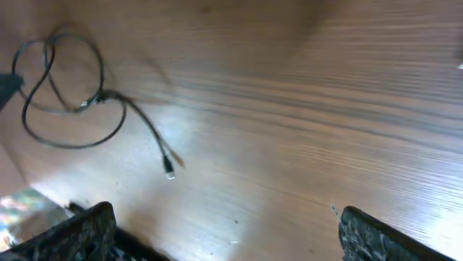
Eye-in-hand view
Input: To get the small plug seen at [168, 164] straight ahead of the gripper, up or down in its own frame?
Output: down
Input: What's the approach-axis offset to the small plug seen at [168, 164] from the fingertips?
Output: 0.182 metres
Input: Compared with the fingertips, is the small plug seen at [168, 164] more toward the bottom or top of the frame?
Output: top
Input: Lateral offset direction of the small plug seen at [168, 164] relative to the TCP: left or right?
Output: left
